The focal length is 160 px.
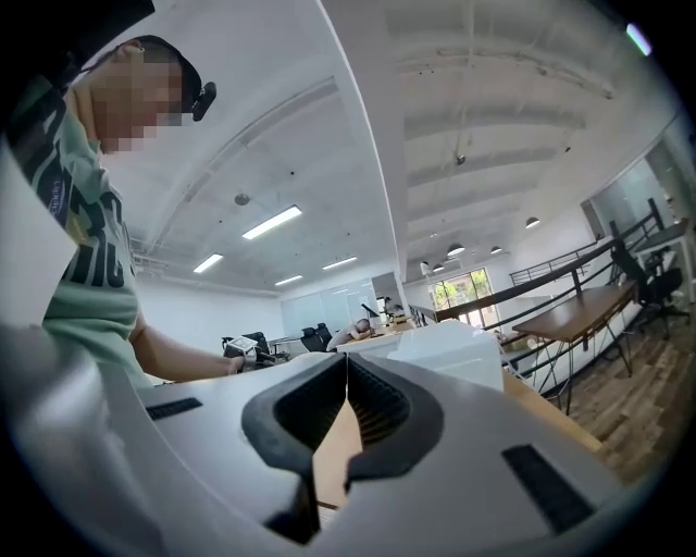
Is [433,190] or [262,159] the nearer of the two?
[262,159]

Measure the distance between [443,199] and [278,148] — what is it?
14.112 feet

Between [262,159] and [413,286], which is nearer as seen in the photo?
[262,159]

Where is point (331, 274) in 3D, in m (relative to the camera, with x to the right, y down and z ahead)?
(-0.722, -0.098, 6.486)

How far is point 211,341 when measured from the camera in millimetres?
3920

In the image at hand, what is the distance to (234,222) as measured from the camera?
3.241 metres

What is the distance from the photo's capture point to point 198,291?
158.61 inches

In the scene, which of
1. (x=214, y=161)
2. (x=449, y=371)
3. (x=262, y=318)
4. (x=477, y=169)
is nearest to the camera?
(x=449, y=371)

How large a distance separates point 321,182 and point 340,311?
173.38 inches

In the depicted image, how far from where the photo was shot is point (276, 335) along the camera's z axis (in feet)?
20.480

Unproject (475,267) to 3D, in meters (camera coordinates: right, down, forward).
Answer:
(5.533, -0.442, 6.168)

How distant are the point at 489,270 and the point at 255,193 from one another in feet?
28.287

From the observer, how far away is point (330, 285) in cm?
636.5

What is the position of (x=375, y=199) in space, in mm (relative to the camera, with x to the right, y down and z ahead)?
(650, -1912, 3808)

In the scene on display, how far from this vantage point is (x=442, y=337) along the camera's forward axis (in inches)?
18.40

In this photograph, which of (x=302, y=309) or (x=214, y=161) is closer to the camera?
(x=214, y=161)

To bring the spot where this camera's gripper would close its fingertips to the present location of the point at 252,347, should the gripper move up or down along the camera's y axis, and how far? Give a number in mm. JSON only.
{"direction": "down", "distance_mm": 138}

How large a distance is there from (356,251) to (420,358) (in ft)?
20.063

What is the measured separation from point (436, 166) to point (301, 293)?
20.132ft

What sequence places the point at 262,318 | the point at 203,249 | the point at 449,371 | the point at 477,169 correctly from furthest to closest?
the point at 262,318, the point at 203,249, the point at 477,169, the point at 449,371

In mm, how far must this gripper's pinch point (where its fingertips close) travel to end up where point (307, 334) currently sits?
3035

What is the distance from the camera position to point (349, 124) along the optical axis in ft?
6.101

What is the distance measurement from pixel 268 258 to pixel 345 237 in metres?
2.823

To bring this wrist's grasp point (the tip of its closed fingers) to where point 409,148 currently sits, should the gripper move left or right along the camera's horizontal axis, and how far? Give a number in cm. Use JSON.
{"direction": "right", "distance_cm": 110.9}

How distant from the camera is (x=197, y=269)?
3216 mm

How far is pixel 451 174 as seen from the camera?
312.3 cm

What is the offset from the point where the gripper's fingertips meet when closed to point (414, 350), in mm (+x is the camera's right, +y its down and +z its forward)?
(193, 156, 320)
